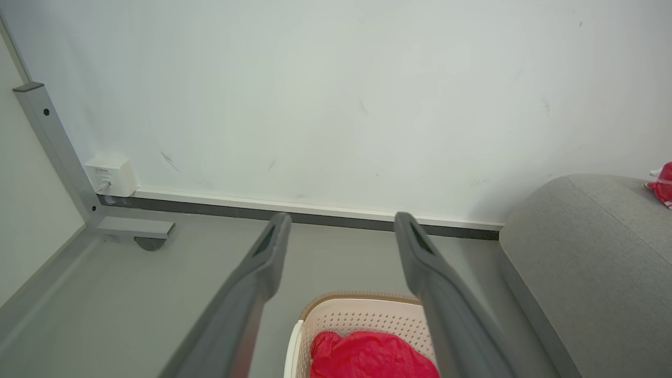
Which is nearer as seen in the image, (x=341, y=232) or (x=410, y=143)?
(x=410, y=143)

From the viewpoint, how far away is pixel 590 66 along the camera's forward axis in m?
0.528

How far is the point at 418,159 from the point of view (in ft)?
2.186

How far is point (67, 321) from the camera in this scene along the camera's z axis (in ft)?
1.556

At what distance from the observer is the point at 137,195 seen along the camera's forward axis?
695 millimetres

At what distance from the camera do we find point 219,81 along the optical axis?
0.545m

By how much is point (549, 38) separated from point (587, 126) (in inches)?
10.56

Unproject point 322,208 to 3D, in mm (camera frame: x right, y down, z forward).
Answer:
(-39, 23, 751)

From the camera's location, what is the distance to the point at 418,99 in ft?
1.884

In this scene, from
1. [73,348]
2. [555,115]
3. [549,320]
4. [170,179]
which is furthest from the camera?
[170,179]

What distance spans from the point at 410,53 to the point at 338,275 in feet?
1.751

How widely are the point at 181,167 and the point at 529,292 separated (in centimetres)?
90.3

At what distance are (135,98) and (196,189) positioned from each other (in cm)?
25.7

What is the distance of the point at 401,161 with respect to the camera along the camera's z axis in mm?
670

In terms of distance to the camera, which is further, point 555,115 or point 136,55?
point 555,115

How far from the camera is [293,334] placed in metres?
0.365

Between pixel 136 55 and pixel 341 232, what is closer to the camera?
pixel 136 55

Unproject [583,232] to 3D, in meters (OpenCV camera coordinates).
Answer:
(0.466, 0.060, 0.462)

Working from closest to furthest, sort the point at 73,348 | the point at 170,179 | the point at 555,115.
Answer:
the point at 73,348 → the point at 555,115 → the point at 170,179

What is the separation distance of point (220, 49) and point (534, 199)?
2.508ft

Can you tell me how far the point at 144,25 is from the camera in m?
0.481

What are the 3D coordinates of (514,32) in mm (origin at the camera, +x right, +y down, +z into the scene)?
(360, -339, 495)

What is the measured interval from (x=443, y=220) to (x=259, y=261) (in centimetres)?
79.2
